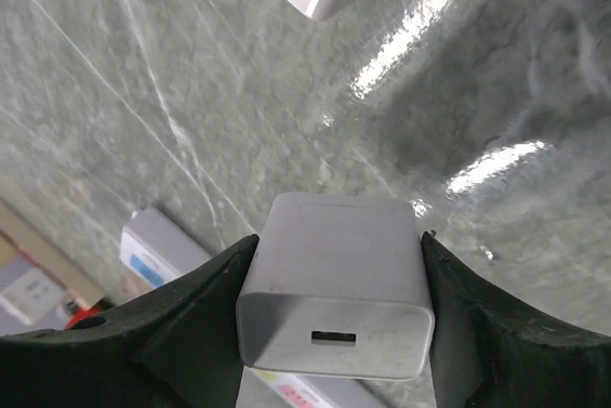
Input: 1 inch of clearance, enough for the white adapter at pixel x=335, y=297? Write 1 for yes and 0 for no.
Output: 0
